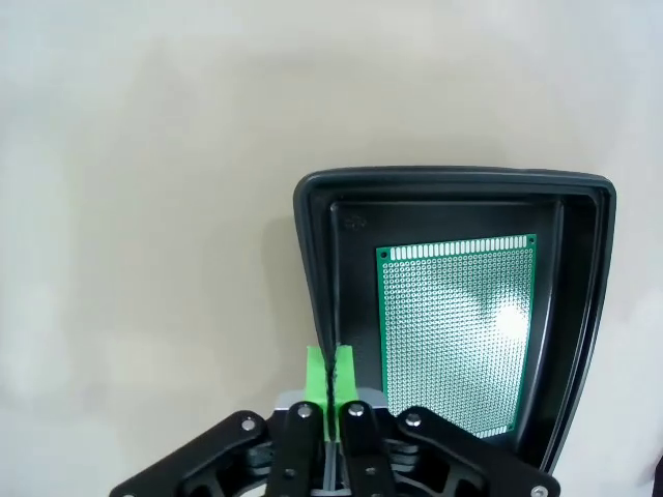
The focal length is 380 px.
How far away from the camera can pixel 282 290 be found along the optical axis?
0.531ft

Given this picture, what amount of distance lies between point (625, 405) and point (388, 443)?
257mm

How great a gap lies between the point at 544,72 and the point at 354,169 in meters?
0.12

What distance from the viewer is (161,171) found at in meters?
0.14

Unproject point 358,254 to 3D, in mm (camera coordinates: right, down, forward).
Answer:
(15, -1, 159)

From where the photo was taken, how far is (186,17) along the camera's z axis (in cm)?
13.0

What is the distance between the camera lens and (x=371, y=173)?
122 mm

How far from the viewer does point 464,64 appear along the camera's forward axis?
0.15 meters

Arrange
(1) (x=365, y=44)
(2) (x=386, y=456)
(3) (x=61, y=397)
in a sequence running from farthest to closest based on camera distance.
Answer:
(3) (x=61, y=397)
(1) (x=365, y=44)
(2) (x=386, y=456)

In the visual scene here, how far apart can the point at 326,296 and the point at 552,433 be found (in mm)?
158

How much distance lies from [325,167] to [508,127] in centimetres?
8.8

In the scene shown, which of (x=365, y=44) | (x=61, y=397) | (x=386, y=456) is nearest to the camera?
(x=386, y=456)

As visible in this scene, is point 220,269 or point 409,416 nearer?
point 409,416

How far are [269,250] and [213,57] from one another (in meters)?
0.09

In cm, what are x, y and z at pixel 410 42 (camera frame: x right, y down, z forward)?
(3.8, -9.2, 14.2)

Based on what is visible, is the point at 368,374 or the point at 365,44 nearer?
the point at 365,44

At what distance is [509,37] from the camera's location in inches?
5.66

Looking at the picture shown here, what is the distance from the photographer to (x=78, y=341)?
158 mm

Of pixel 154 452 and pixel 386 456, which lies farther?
pixel 154 452

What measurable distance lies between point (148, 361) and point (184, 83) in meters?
0.13

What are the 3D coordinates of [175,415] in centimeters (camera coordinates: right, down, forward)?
(-7.6, 8.2, 17.2)

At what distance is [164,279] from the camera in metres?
0.15

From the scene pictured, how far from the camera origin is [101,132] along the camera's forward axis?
13.8 centimetres
